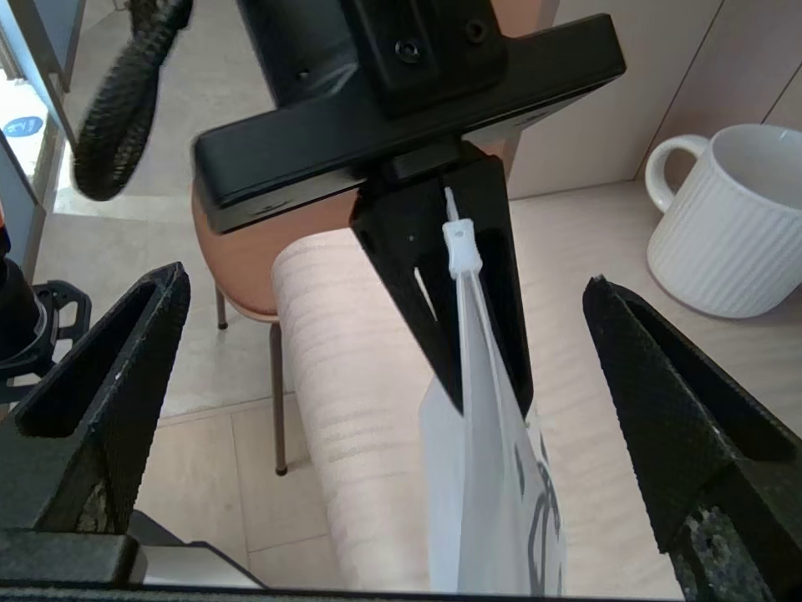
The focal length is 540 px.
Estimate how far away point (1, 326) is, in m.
0.476
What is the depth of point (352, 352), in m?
0.346
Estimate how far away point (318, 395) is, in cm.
33.6
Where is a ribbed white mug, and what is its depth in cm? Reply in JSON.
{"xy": [749, 216], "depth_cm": 30.2}
